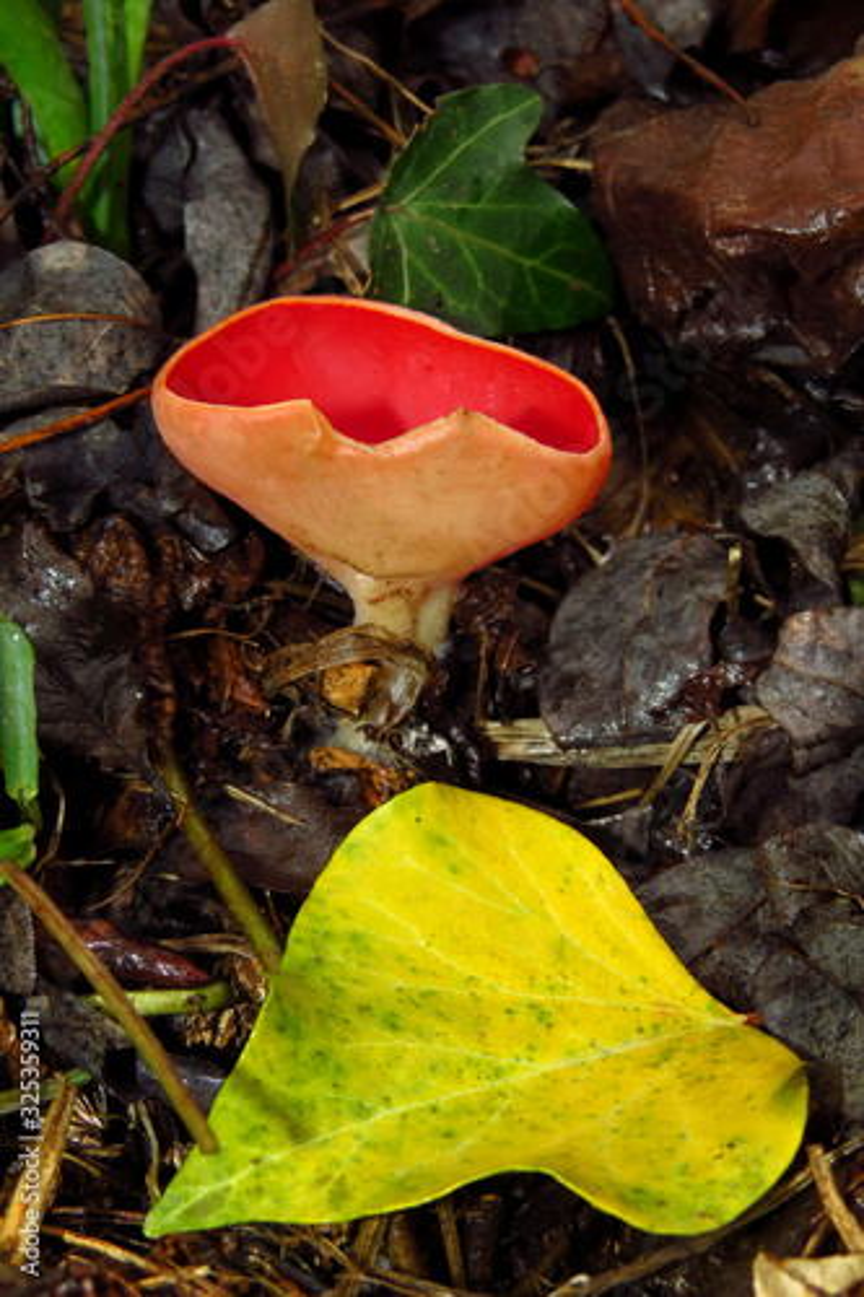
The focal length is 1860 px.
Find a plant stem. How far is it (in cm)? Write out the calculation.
Pixel: (219, 862)
Endpoints: (156, 750), (276, 968)
Apparent size = sqrt((276 - 156)^2 + (968 - 750)^2) = 249 px
Physical size: about 2.1 cm
Depth = focal length * physical size / apparent size = 1860 * 2.1 / 249 = 15.7 cm
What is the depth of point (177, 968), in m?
0.155
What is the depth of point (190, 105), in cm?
19.0
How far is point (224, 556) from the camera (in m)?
0.172
